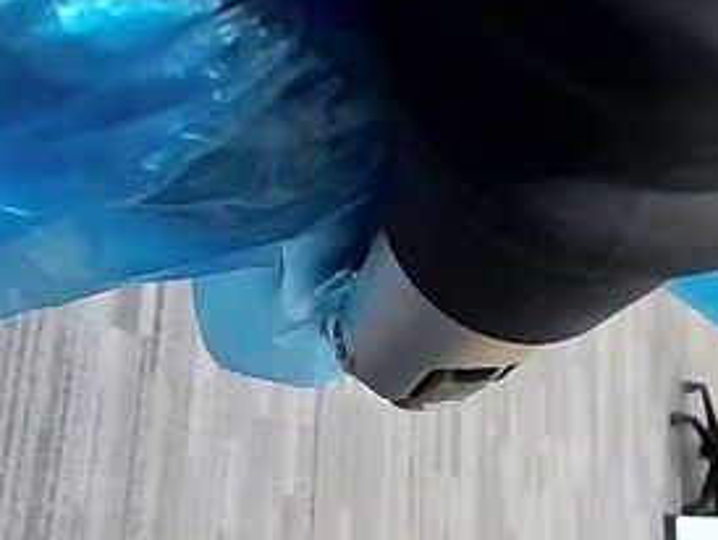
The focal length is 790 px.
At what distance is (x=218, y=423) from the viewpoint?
84.9 centimetres

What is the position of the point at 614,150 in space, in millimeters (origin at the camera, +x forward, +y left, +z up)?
(67, -22, 10)

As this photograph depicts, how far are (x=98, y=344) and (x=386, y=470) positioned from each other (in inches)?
18.53

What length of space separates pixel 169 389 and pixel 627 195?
766 millimetres

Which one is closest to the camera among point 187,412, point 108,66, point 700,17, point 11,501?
point 700,17

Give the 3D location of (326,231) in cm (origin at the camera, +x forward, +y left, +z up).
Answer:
(10.8, 0.4, 0.5)

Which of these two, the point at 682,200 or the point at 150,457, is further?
the point at 150,457

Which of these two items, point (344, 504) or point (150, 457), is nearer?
point (150, 457)

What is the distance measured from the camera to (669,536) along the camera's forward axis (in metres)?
1.93

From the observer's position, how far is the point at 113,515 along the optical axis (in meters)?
0.73

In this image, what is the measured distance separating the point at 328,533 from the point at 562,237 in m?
0.94

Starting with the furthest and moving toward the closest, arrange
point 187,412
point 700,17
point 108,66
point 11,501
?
point 187,412 > point 11,501 > point 108,66 > point 700,17

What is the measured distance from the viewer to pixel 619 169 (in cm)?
7.0

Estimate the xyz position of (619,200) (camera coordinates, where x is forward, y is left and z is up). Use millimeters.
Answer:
(74, -25, 7)

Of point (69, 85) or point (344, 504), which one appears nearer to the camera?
point (69, 85)

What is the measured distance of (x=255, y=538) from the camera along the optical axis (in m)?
0.88

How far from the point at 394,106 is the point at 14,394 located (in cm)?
66.2

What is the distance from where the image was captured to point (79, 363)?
718 mm

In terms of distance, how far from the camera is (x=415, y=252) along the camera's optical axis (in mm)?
94

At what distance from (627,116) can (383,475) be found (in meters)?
1.04

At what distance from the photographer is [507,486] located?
51.87 inches

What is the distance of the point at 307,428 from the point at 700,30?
93.1cm

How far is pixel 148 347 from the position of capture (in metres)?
0.78
